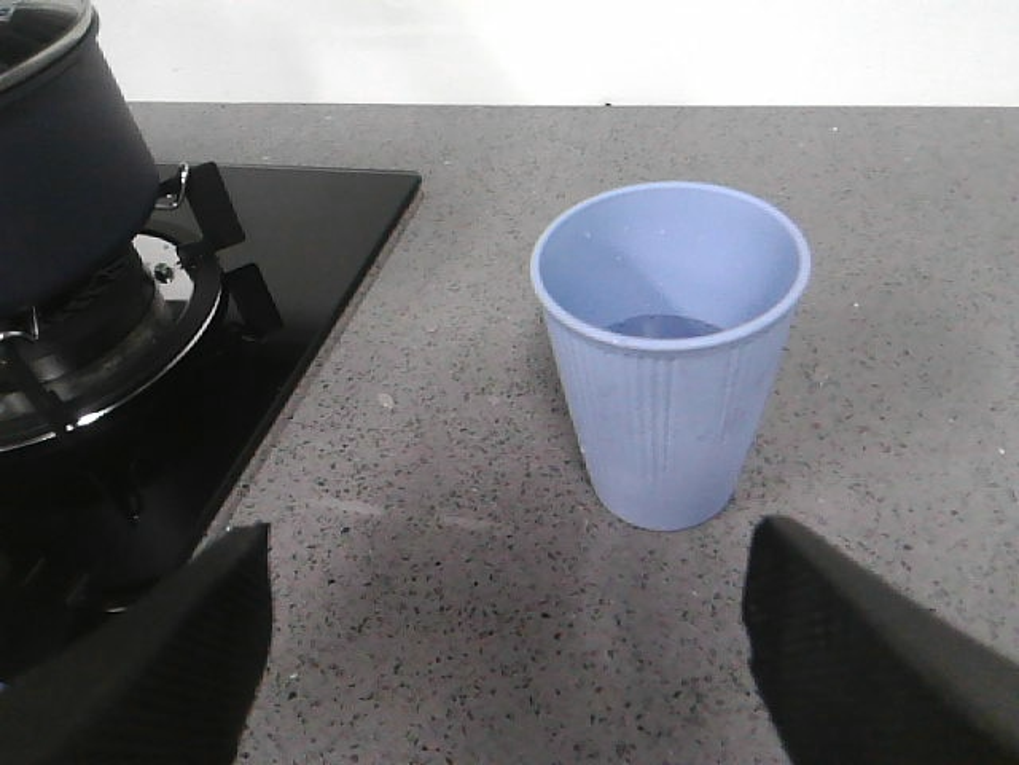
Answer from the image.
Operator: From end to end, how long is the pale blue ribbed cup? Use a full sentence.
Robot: Lengthwise, the pale blue ribbed cup comes in at around 11.6 cm.
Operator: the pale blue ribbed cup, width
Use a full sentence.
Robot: Measured across, the pale blue ribbed cup comes to 7.5 cm.
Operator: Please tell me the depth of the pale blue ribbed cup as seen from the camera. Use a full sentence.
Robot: From the look of it, the pale blue ribbed cup is 20.9 cm from the camera.
